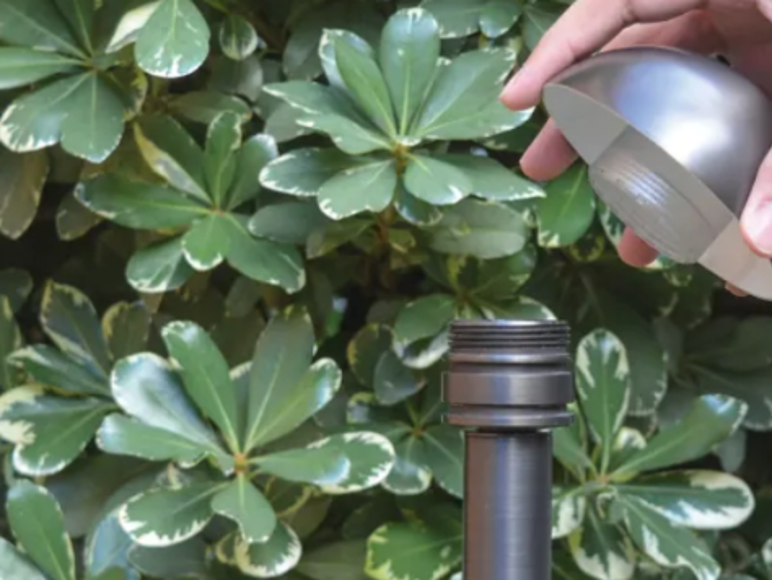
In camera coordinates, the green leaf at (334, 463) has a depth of 63.1 centimeters.
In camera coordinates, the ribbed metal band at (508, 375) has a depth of 44.2 centimeters.
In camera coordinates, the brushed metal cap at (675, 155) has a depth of 45.3 centimeters.
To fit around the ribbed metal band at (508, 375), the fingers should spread 3.6 centimeters.
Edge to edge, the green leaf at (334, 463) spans 2.3 centimeters.
